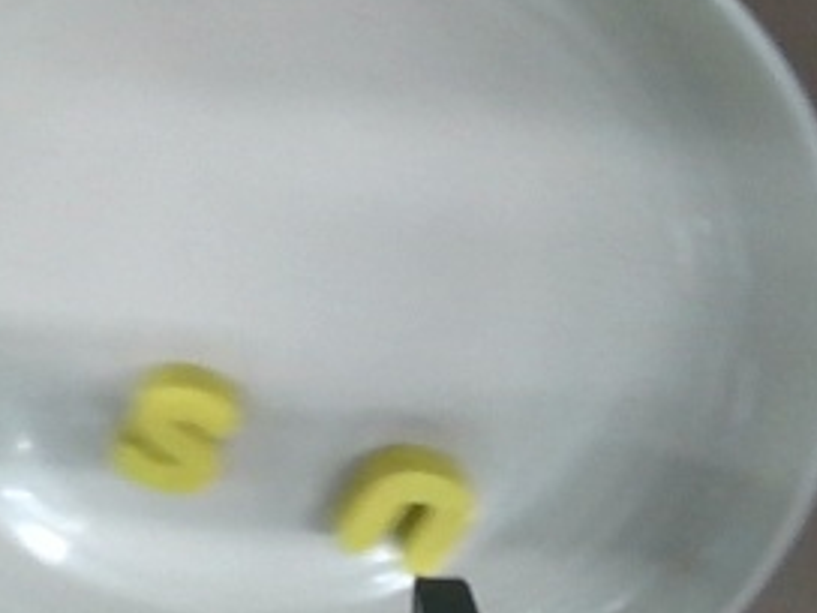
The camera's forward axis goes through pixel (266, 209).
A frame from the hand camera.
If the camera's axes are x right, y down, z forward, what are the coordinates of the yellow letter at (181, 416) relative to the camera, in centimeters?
(-1.5, 3.8, 21.1)
